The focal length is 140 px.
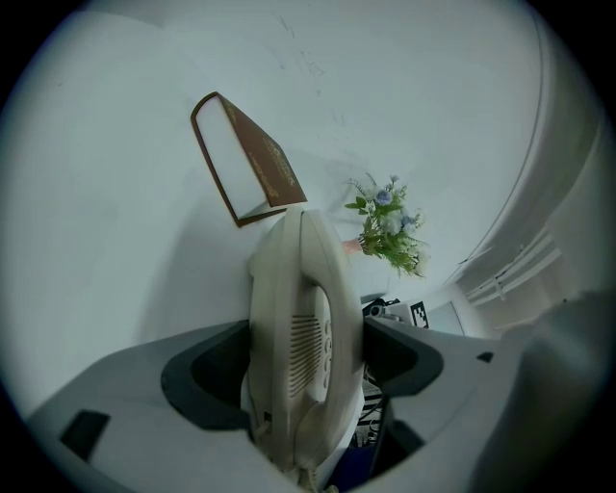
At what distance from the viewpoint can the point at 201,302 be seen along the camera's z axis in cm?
8.7

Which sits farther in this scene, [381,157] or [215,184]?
[381,157]

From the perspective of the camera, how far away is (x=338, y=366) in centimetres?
6.1

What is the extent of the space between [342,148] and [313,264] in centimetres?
37.8

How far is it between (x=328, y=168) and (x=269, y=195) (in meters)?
0.306

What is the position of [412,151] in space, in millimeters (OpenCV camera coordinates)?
(321, -293, 337)

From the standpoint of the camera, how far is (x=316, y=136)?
0.302 m

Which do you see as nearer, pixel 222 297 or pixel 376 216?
pixel 222 297

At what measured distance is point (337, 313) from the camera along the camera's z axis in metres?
0.071

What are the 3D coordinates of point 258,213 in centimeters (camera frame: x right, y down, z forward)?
(-5.3, -3.8, 15.3)

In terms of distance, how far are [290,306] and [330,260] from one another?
35 mm

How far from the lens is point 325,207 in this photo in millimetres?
478

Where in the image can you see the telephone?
(303, 326)

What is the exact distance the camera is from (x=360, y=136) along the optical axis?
1.008ft

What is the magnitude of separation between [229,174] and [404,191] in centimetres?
43.8

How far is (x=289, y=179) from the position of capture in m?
0.246

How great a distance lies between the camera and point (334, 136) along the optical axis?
30.5 centimetres

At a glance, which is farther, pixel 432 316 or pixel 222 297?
pixel 432 316
